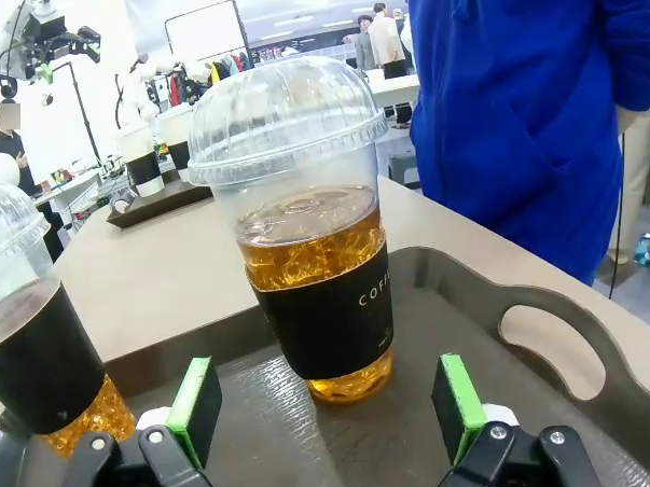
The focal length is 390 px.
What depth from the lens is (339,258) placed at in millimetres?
163

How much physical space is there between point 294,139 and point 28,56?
2.039 feet

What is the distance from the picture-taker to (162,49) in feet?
14.052

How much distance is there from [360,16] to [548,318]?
572.3 cm

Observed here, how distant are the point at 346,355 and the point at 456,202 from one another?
0.372 metres

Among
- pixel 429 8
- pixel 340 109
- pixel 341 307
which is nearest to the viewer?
pixel 340 109

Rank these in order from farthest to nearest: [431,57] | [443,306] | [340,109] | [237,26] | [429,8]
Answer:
[237,26]
[431,57]
[429,8]
[443,306]
[340,109]

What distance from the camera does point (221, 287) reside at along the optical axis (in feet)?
1.257

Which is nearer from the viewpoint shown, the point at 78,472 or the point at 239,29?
the point at 78,472

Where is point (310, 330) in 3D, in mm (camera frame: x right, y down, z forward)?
(-6, 40, 176)

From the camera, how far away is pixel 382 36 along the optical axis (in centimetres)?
455.3

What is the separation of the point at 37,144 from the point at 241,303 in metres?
2.274

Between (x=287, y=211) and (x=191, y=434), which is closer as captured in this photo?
(x=191, y=434)

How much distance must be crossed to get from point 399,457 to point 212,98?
0.610 ft

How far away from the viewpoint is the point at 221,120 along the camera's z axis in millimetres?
142

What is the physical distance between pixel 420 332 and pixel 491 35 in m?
0.331

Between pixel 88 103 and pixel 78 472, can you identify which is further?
pixel 88 103

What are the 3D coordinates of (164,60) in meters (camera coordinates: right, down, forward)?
(-1.045, -1.186, 2.208)

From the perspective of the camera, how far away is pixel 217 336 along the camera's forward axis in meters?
0.270

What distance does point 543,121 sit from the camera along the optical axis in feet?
1.251

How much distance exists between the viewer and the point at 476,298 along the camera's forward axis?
0.821ft

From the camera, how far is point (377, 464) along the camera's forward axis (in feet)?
0.565

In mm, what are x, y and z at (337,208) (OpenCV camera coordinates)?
(5, -14, 155)
